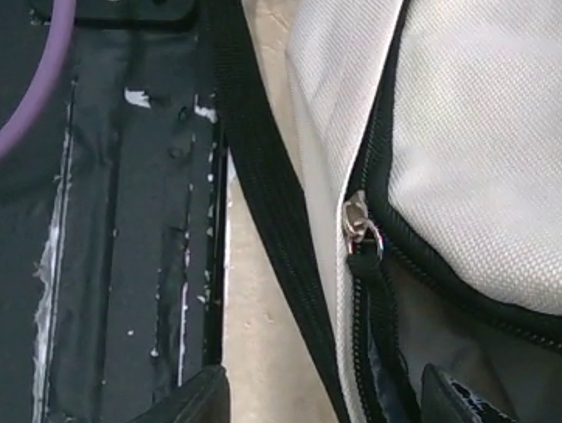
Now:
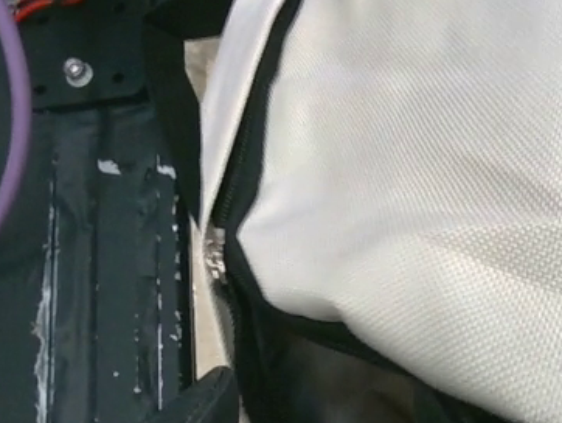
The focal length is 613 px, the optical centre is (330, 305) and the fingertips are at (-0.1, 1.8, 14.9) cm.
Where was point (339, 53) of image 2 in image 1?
[492, 12]
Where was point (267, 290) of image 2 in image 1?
[468, 271]
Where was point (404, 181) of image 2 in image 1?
out of view
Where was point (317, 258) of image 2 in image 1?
[545, 242]
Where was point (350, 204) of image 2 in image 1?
[541, 182]
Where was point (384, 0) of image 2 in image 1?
out of view
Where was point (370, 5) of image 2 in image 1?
out of view
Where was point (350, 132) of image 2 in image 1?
[520, 104]
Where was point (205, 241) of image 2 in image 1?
[344, 203]
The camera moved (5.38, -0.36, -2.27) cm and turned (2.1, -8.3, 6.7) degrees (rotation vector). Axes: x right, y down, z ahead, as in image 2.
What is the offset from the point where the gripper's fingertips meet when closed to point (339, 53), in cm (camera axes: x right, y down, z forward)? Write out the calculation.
In image 1: (492, 12)
Lens distortion: small
Corrected for the turn = (492, 12) rotated by (-2.1, 8.3, -6.7) degrees = (552, 4)
Shift in x = 552 - 339 = 213 px
Pixels from centre = 552 - 330 = 222 px
Depth = (focal length * move right - pixels from centre * move ahead) / shift = (613 * 5.38 - 222 * (-2.27)) / 213 = (3297.94 - (-503.94)) / 213 = 3801.88 / 213 = 17.8 cm
Right of the camera = (x - centre x) * depth / focal length = (339 - 330) * 17.8 / 613 = 0.3 cm
Down from the camera = (y - centre y) * depth / focal length = (53 - 305) * 17.8 / 613 = -7.3 cm
Offset = (right, down, depth) - fingertips = (0.3, -7.3, 17.8) - (-0.1, 1.8, 14.9) = (0.4, -9.1, 2.9) cm
Between the fingers? no
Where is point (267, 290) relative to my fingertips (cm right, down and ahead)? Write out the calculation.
In image 1: (468, 271)
Lens distortion: small
Corrected for the turn = (468, 271) rotated by (-2.1, 8.3, -6.7) degrees = (561, 271)
Shift in x = 561 - 267 = 294 px
Pixels from centre = 561 - 330 = 231 px
Depth = (focal length * move right - pixels from centre * move ahead) / shift = (613 * 5.38 - 231 * (-2.27)) / 294 = (3297.94 - (-524.37)) / 294 = 3822.31 / 294 = 13.0 cm
Right of the camera = (x - centre x) * depth / focal length = (267 - 330) * 13.0 / 613 = -1.3 cm
Down from the camera = (y - centre y) * depth / focal length = (290 - 305) * 13.0 / 613 = -0.3 cm
Offset = (right, down, depth) - fingertips = (-1.3, -0.3, 13.0) - (-0.1, 1.8, 14.9) = (-1.2, -2.1, -1.9) cm
Between the fingers? no
